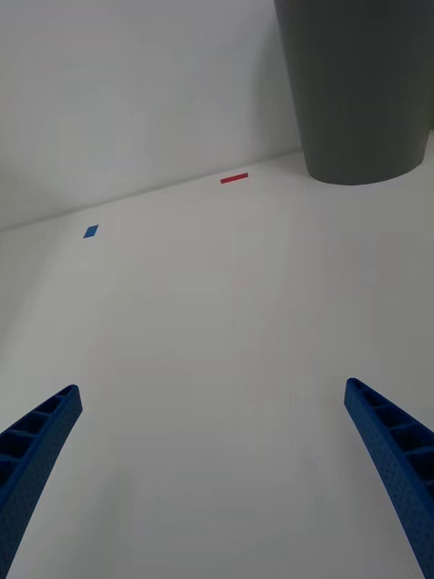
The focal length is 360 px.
From this vantage point, how far off is point (319, 40)? Tell me briefly.
Answer:
Point (319, 40) sits about 14.4 inches away.
What distance is there between point (145, 241) and point (89, 232)? Tell me briefly.
Answer:
Looks like 4.9 inches.
I'd like the distance from the camera to point (145, 241). Tell me briefly.
Answer:
19.3 inches or so.
At what distance from the camera does point (89, 232) appear? Tell me briefly.
Answer:
Close to 22.1 inches.
